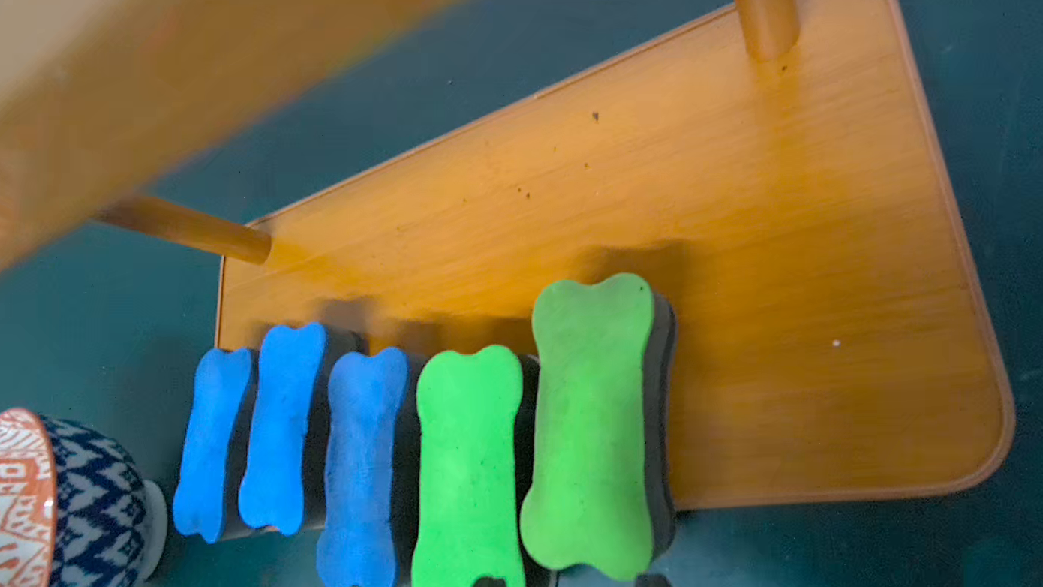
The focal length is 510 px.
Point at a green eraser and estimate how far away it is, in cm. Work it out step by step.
Location: (598, 515)
Endpoints: (536, 426), (664, 426)
Apparent size = 664 − 536 = 128 px
Physical size ≈ 3.2 cm
Depth = focal length × physical size ÷ apparent size = 510 × 3.2 ÷ 128 = 12.8 cm
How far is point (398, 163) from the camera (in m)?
0.22
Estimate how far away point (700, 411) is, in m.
0.15
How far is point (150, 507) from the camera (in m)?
0.25
